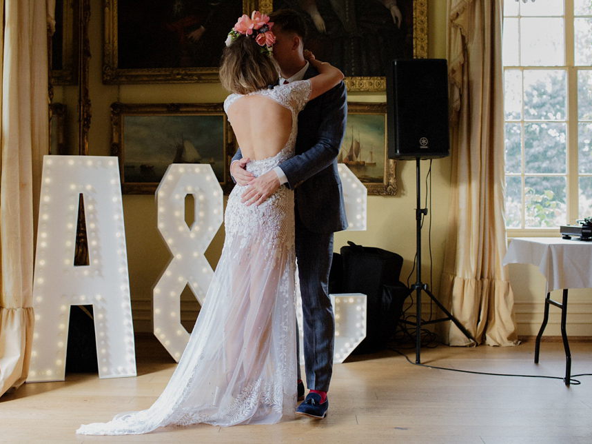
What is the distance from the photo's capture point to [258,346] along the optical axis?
6.20 ft

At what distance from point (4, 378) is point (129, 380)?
0.58 m

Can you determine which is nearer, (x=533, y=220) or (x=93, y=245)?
(x=93, y=245)

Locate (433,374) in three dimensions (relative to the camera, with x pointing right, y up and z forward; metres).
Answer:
(0.75, -0.84, 2.72)

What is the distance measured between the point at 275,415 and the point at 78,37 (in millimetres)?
3093

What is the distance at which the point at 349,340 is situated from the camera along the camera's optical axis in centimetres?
297

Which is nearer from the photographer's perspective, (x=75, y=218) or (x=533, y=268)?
(x=75, y=218)

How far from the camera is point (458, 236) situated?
3.54 meters

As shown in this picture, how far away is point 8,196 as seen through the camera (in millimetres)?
2384

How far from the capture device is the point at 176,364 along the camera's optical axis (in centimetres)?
291

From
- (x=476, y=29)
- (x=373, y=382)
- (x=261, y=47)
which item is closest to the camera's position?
(x=261, y=47)

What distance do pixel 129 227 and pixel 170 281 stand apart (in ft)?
3.43

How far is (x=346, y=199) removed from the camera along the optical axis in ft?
10.2

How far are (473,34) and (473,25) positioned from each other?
0.25 ft

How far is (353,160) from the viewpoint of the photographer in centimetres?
368

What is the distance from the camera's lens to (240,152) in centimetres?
215

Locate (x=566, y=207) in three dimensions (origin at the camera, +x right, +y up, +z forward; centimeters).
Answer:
(206, 11, 378)

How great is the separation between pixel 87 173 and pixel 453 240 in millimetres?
2526

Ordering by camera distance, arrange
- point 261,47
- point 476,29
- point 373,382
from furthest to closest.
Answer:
point 476,29 > point 373,382 > point 261,47

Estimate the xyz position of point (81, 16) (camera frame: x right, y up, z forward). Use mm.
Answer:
(-1528, 1462, 3512)

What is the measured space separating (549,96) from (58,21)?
12.2ft

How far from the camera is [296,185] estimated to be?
1.98m

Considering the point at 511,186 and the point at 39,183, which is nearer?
the point at 39,183
